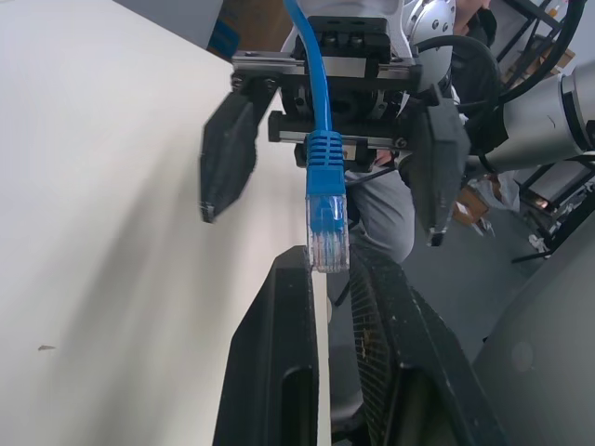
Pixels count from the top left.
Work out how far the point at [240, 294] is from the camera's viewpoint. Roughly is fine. Approximately 26 centimeters.
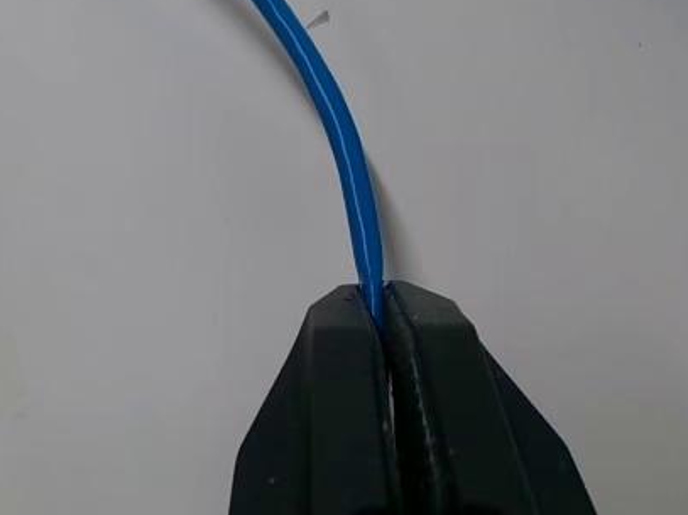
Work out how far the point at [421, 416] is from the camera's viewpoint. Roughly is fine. Approximately 7 centimeters.
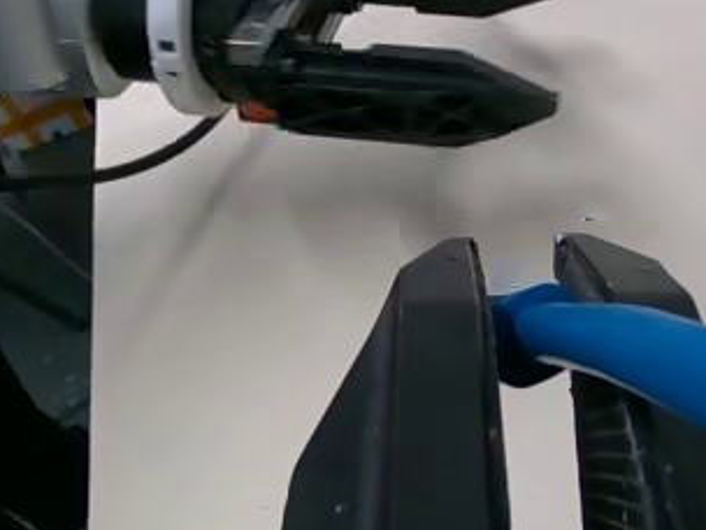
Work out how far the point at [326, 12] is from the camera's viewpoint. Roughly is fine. Approximately 29 centimeters.
